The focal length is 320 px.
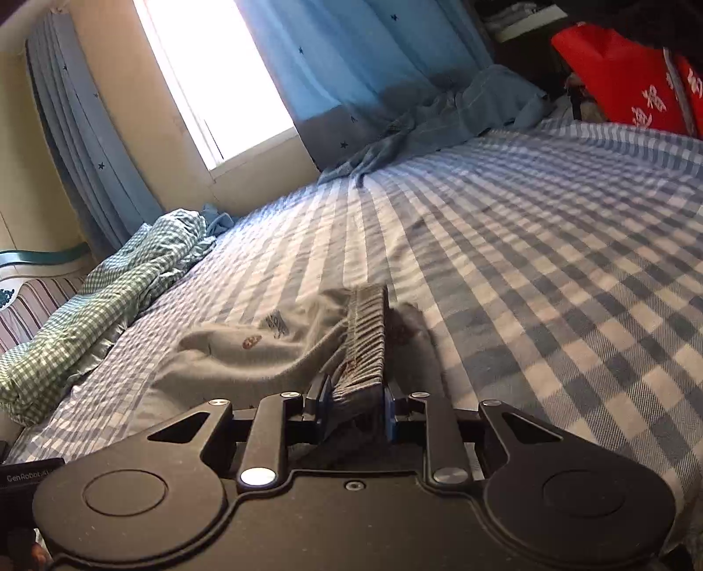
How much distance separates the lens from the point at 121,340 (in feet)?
2.14

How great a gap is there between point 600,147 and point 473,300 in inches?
19.92

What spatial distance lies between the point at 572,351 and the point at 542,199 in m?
0.28

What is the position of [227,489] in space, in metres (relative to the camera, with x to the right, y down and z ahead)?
(-0.024, 0.035, 0.052)

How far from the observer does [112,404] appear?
14.75 inches

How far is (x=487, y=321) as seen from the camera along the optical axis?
224 millimetres

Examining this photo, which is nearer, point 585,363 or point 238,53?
point 585,363

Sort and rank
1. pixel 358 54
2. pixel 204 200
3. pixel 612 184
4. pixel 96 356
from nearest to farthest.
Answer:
1. pixel 612 184
2. pixel 96 356
3. pixel 358 54
4. pixel 204 200

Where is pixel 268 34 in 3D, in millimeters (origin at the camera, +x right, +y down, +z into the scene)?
(-386, -1191, 1053)

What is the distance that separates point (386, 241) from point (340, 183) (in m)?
0.72

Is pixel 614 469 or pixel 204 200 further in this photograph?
pixel 204 200

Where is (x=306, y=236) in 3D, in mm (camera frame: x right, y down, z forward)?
(-96, -129, 633)

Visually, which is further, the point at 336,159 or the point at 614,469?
the point at 336,159

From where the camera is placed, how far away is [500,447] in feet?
0.22

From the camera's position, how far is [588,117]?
24.78 inches

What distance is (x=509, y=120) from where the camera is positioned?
86.0 cm

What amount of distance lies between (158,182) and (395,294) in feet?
5.20

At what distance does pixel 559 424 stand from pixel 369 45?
1.52 m

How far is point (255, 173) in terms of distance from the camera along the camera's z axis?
1.38 meters

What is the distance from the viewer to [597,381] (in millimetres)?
141

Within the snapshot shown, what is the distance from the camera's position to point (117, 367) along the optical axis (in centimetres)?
50.7

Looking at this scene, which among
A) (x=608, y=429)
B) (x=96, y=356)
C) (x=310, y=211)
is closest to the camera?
(x=608, y=429)

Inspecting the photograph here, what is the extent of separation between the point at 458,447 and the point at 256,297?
0.44 metres
